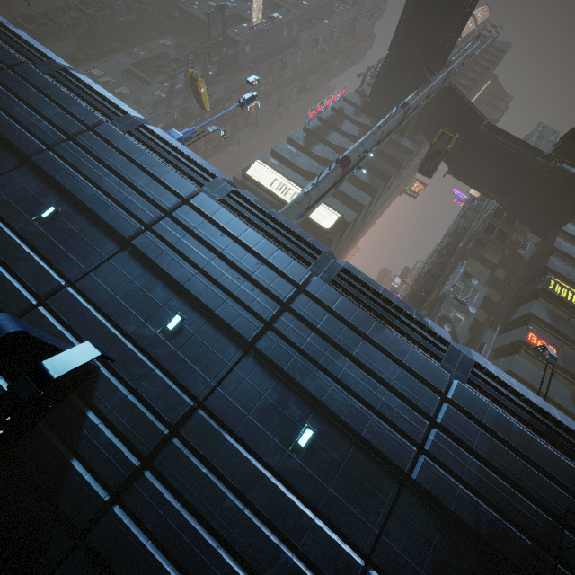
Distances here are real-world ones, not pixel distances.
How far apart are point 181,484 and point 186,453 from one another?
71cm

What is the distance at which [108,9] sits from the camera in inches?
1608

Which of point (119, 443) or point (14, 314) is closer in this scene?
point (119, 443)

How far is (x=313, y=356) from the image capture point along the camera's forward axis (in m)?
9.48

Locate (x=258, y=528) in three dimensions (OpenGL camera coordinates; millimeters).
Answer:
(-739, -6103, -7273)

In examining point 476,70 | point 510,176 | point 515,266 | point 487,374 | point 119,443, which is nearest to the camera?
point 119,443

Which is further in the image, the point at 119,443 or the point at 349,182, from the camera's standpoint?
the point at 349,182

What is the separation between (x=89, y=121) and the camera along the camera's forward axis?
13.0m

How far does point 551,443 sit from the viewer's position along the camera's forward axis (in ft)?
32.7

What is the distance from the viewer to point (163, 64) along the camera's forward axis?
3616 cm

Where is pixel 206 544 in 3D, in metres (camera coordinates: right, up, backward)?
(-1.98, -6.27, -7.00)

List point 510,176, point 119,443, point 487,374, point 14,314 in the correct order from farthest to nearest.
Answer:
point 510,176 > point 487,374 > point 14,314 > point 119,443

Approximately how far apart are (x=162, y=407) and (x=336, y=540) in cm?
579

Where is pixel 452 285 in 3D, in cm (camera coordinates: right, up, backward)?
(1436, 20, -2505)

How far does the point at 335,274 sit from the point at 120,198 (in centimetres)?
902

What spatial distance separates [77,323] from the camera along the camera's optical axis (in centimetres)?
895

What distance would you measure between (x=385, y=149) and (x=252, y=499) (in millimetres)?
36339

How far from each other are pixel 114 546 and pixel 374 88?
134 feet

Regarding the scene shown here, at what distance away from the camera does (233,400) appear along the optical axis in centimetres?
875

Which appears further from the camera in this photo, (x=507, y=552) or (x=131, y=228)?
(x=131, y=228)

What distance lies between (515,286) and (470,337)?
28.1ft

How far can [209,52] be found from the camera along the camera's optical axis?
1519 inches

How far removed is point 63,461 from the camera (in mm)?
7359
